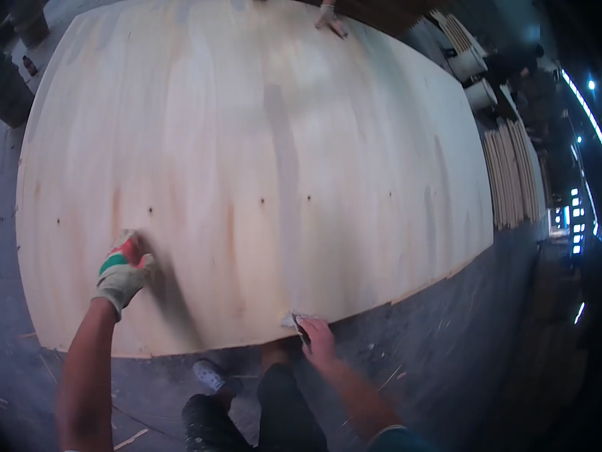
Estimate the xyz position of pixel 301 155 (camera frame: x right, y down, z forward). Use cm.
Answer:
(0.3, -19.4, 62.1)

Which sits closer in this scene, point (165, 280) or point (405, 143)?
point (165, 280)

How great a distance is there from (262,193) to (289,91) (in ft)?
1.09

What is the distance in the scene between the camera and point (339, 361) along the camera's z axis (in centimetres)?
51.8

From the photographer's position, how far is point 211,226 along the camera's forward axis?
0.52 metres

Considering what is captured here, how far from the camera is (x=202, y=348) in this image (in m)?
0.51

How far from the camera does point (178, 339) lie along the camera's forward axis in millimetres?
481

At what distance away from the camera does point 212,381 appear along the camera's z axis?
93.1cm

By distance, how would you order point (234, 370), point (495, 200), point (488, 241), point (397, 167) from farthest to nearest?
point (495, 200), point (488, 241), point (234, 370), point (397, 167)

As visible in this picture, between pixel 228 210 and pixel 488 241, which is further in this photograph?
pixel 488 241

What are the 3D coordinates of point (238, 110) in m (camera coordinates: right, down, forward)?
(-0.163, -0.308, 0.547)

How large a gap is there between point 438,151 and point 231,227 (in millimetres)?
1010

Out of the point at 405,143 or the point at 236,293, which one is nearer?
the point at 236,293

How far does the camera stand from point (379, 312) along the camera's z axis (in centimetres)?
148.5

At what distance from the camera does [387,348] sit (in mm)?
1540

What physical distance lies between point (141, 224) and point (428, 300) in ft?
7.10

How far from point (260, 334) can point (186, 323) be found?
197 millimetres

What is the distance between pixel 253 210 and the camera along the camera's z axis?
1.860 feet

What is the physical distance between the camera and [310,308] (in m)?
0.62

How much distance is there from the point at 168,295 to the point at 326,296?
43.1 centimetres

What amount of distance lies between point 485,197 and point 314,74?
141.2 cm

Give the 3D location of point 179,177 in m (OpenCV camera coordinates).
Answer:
(-0.290, -0.115, 0.491)

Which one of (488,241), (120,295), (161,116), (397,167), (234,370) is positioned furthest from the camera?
(488,241)
